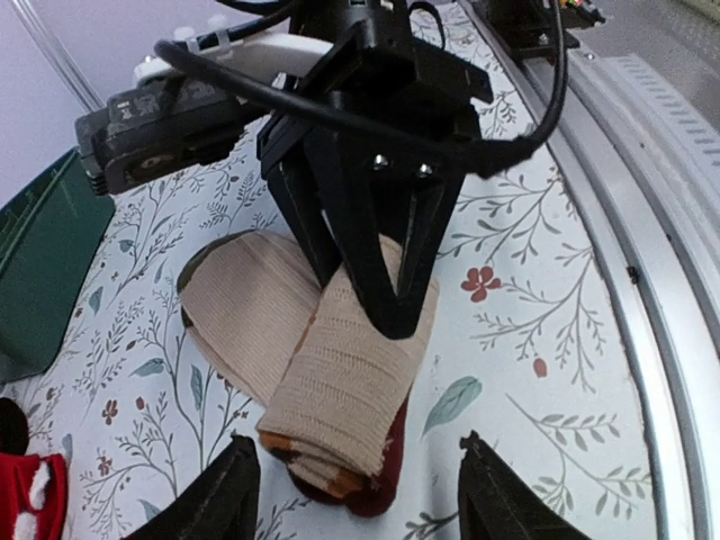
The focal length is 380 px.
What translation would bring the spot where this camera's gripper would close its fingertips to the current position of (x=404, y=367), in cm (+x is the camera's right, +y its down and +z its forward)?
(1.6, -1.6, 3.6)

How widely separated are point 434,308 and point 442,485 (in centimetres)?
7.0

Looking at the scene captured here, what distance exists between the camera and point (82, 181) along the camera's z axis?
0.316m

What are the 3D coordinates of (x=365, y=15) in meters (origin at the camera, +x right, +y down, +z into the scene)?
(0.003, -0.100, 0.132)

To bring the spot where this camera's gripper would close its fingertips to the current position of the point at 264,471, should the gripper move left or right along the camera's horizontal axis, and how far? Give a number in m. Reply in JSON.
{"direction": "left", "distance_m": 0.040}

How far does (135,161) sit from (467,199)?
165 millimetres

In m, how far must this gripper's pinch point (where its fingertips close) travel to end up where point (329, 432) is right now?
0.013

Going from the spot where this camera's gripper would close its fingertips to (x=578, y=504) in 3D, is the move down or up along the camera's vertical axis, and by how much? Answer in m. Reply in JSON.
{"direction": "down", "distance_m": 0.031}

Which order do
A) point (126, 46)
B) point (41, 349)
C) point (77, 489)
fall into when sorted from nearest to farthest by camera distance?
point (77, 489) < point (41, 349) < point (126, 46)

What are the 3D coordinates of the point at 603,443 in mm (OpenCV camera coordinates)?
(89, 65, 109)

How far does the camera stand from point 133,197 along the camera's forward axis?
14.64 inches

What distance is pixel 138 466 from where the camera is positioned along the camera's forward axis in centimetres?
16.4

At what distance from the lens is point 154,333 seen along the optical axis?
222mm

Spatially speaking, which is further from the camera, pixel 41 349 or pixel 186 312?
pixel 41 349

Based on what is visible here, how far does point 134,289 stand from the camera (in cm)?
26.0

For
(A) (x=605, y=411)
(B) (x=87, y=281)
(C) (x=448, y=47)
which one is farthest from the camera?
(C) (x=448, y=47)

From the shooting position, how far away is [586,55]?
260mm

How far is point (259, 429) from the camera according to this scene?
0.109m

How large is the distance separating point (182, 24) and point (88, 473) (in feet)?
2.217

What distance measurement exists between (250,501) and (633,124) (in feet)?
0.928

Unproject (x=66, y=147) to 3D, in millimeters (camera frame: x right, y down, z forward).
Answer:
(-574, -231, 587)

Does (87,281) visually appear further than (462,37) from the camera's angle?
No

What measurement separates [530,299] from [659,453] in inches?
3.38

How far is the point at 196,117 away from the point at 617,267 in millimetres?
179

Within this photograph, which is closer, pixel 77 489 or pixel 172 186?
pixel 77 489

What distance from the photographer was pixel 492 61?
0.980 feet

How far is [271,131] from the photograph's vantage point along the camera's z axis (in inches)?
6.41
